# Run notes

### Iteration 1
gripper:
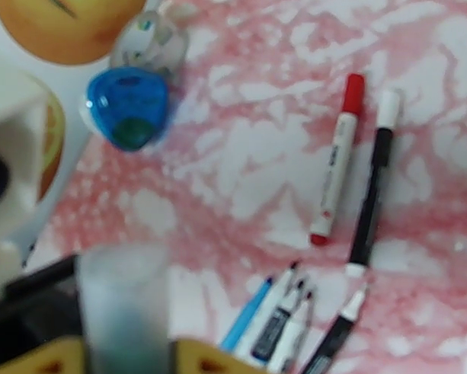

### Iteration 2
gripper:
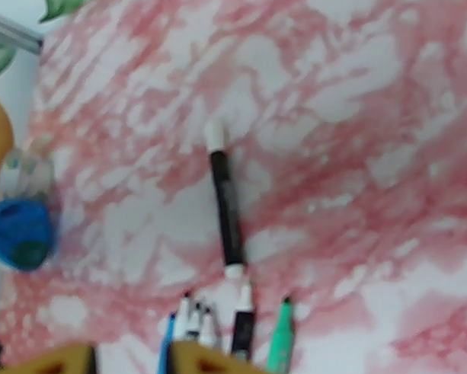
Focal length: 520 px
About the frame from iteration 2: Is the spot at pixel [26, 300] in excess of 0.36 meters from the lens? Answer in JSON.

{"result": true}

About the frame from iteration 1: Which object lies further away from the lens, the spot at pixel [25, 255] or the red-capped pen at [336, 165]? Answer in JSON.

{"result": "spot at pixel [25, 255]"}

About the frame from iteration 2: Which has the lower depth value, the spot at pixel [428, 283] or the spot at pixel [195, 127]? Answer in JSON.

{"result": "spot at pixel [428, 283]"}

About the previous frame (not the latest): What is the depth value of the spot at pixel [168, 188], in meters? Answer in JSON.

{"result_m": 0.542}

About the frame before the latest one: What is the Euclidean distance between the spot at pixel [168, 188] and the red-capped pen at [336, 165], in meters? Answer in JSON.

{"result_m": 0.212}

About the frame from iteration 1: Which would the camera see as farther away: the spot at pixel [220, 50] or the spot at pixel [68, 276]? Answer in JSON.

{"result": "spot at pixel [220, 50]"}

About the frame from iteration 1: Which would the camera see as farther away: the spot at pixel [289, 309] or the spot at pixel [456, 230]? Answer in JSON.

{"result": "spot at pixel [289, 309]"}

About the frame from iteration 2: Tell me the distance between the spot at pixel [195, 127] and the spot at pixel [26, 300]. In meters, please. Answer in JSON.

{"result_m": 0.352}

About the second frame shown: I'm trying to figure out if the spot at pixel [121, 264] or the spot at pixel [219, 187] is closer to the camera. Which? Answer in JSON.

{"result": "spot at pixel [219, 187]"}

